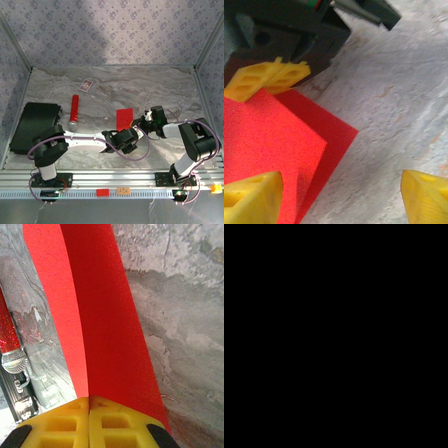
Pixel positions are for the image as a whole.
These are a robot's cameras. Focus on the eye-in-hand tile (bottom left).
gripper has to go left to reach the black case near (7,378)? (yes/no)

yes

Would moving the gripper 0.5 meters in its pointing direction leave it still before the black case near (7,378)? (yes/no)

no

